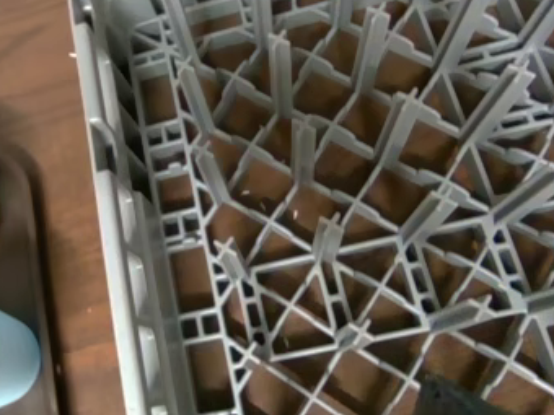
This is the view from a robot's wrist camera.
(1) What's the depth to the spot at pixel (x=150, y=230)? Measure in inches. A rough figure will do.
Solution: roughly 13in
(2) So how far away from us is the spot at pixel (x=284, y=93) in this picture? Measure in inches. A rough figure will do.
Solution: roughly 13in
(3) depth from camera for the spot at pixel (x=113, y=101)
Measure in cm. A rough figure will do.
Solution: roughly 30cm
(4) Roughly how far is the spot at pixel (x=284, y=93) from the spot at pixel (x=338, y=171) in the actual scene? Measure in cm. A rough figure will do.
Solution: roughly 6cm
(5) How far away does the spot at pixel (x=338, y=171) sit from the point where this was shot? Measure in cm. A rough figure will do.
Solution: roughly 36cm
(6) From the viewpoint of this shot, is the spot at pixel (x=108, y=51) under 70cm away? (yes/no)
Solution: yes
